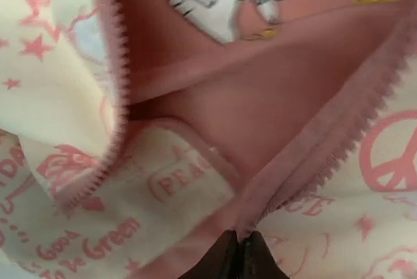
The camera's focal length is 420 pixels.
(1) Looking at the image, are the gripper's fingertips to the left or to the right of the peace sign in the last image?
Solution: Left.
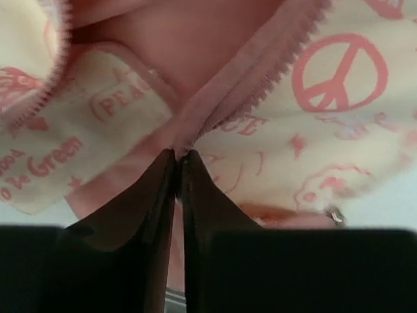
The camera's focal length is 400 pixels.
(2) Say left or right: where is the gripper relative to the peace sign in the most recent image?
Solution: Left.
